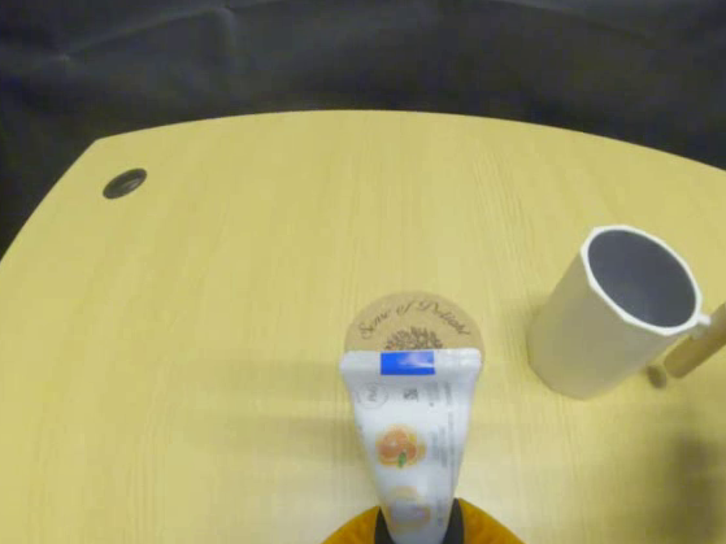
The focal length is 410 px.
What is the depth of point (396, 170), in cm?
43.9
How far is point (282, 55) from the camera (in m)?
0.53
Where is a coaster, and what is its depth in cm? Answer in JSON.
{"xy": [413, 325], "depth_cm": 31.4}
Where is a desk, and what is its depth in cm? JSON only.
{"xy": [170, 382], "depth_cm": 27.0}
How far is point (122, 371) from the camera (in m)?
0.27
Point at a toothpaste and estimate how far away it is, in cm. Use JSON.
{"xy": [413, 422], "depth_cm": 13.5}
